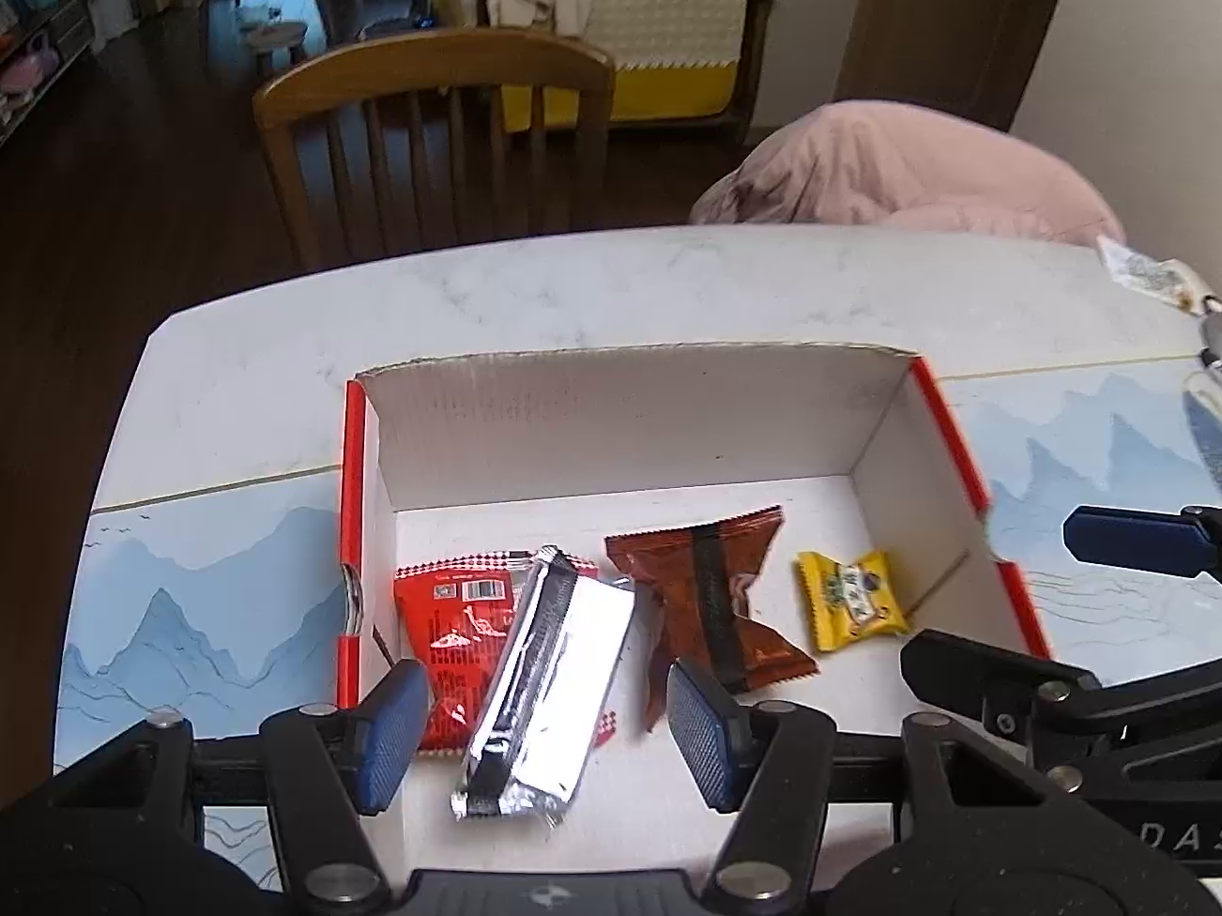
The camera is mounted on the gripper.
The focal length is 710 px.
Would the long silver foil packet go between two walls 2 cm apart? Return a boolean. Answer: False
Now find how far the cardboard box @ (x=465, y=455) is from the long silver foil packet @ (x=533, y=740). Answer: 14.8 cm
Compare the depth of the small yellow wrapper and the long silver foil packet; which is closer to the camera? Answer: The long silver foil packet
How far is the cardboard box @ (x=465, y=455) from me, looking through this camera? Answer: 35.0 cm
